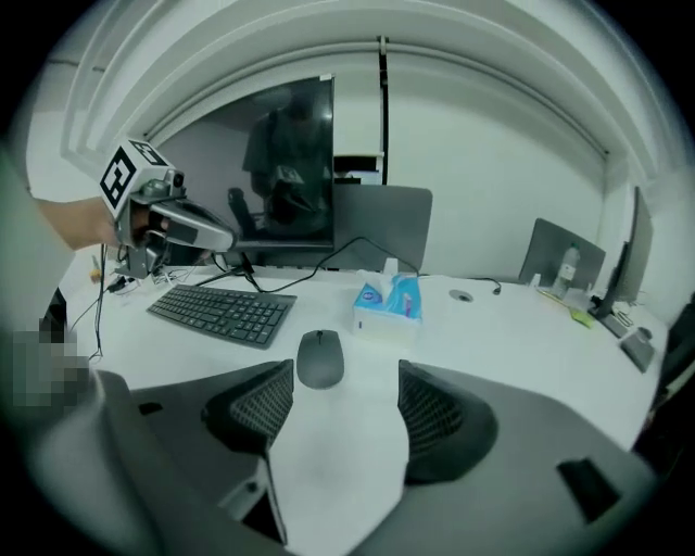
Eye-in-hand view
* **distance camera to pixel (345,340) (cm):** 25.8
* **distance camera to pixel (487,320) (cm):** 28.9
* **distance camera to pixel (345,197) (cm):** 40.1
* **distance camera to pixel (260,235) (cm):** 34.6
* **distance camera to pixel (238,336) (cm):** 23.3
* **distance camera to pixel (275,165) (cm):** 27.3
